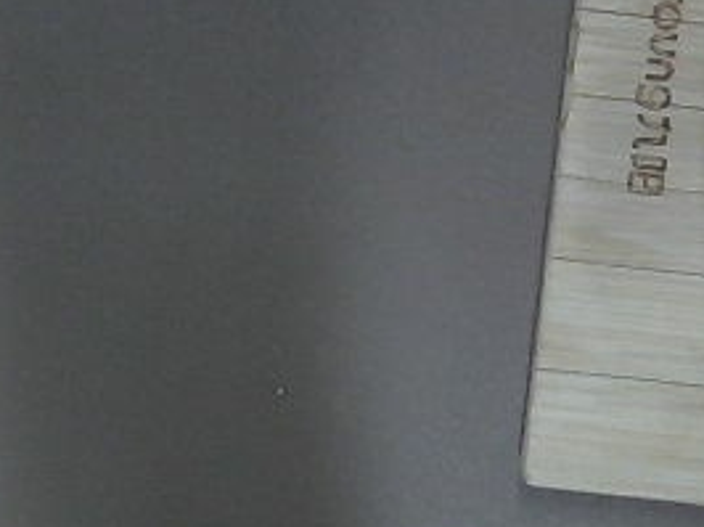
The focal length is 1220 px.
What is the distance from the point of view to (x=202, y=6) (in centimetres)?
34.9

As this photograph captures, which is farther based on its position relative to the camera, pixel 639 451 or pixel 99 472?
pixel 99 472

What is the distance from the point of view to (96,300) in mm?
359

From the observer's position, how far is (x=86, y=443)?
0.36 metres

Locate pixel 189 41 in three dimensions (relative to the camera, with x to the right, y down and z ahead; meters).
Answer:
(-0.045, -0.062, 0.350)

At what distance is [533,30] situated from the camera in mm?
339

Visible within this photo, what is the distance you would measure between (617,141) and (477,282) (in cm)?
5.7

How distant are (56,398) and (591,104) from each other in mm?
174

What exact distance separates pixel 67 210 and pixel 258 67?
0.07 m

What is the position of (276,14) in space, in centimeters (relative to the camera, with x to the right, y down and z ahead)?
(-2.1, -7.0, 34.7)

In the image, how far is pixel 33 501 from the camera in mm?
366

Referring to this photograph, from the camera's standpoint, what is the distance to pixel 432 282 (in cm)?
34.8

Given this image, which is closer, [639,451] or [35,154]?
[639,451]

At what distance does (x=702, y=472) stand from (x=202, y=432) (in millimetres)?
143

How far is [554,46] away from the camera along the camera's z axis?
1.112 ft

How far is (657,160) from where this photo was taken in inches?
12.78

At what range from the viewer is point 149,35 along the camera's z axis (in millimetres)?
351

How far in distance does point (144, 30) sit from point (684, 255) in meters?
0.16

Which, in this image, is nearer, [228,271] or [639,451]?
[639,451]

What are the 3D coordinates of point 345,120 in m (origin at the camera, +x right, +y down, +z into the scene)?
(-0.002, -0.040, 0.347)

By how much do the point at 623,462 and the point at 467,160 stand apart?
9.5cm
